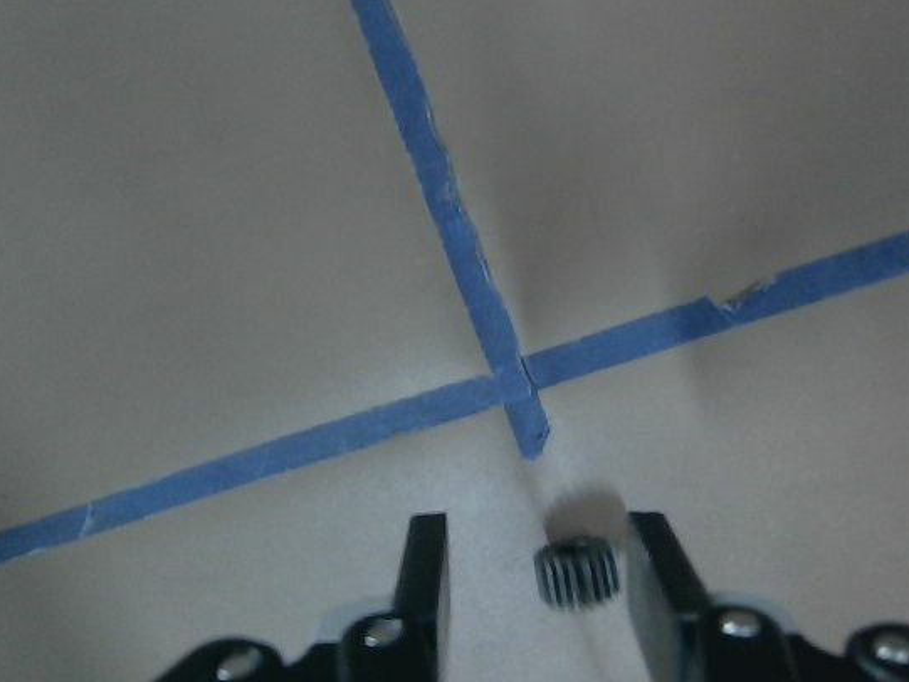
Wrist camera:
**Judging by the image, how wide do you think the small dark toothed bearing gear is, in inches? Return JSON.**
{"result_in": 0.8}

